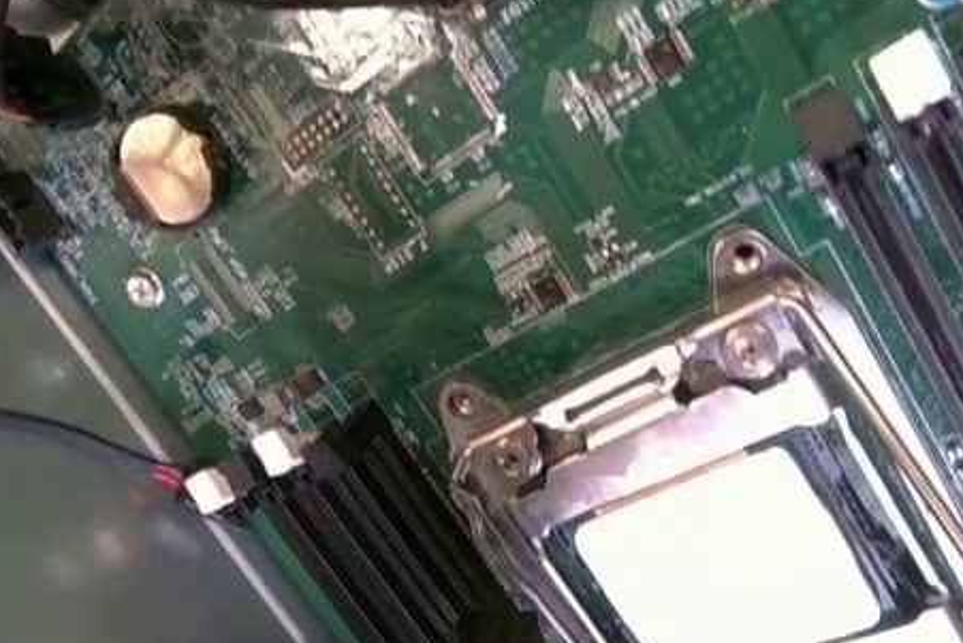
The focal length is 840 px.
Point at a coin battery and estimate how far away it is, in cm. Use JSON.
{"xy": [167, 167], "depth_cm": 15.5}
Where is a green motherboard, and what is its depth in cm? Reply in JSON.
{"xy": [455, 163], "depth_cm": 14.2}
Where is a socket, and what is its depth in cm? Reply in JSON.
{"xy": [490, 443], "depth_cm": 15.7}
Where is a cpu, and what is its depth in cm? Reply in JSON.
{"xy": [744, 556], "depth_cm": 14.7}
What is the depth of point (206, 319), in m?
0.173
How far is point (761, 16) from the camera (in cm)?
11.9
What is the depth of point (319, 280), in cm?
16.1
